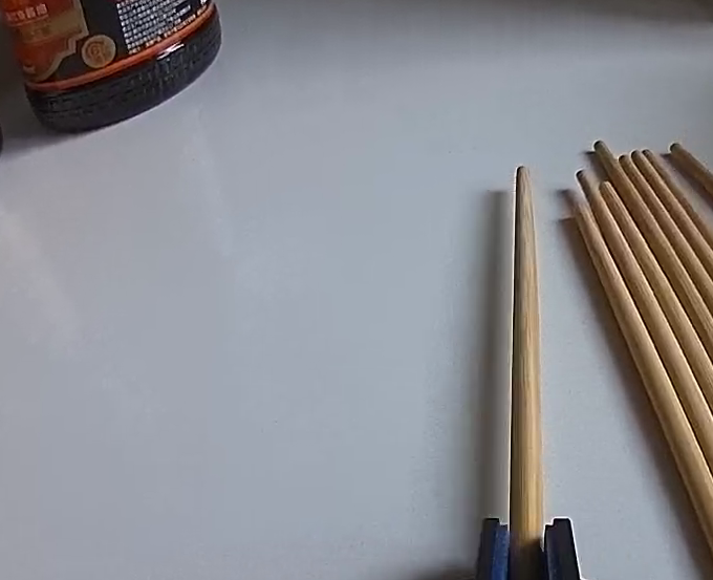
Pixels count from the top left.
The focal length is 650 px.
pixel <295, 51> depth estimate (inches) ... 11.7
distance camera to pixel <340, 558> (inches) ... 5.2
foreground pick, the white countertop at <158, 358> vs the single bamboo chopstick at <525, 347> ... single bamboo chopstick
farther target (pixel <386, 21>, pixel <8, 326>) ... pixel <386, 21>
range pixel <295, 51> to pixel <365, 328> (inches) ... 7.1
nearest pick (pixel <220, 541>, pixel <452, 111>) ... pixel <220, 541>
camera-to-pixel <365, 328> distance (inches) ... 6.8
